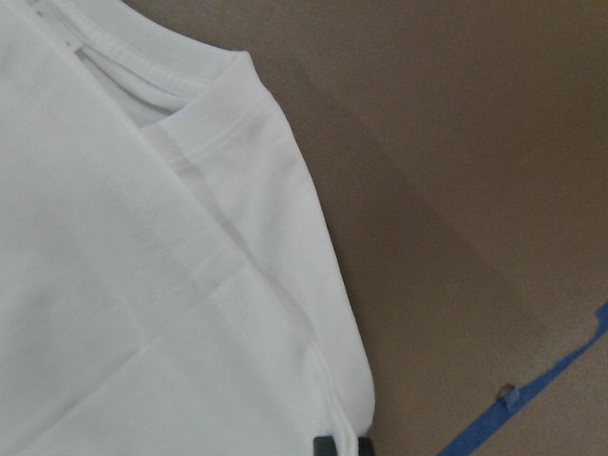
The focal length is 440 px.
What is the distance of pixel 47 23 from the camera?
0.211m

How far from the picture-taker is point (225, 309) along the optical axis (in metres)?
0.192

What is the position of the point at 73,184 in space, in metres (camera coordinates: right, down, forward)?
(-0.108, -0.020, 0.205)

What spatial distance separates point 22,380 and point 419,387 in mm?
183

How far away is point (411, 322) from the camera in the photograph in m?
0.206

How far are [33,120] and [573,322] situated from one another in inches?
10.67

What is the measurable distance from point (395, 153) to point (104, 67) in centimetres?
14.5

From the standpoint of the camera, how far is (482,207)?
0.208 m

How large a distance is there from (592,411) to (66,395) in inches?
9.54

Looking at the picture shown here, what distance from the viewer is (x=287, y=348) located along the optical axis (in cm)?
17.8

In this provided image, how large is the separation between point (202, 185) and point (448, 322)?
0.131 m

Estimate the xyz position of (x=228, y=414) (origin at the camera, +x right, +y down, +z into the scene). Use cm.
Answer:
(-3.3, 8.1, 19.0)

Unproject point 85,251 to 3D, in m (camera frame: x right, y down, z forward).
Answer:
(-0.102, 0.011, 0.205)

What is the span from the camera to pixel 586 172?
0.208 m

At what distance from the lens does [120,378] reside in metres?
0.199

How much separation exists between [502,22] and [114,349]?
0.240 meters

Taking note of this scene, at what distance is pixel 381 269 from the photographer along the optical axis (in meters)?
0.207

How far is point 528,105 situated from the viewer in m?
0.210
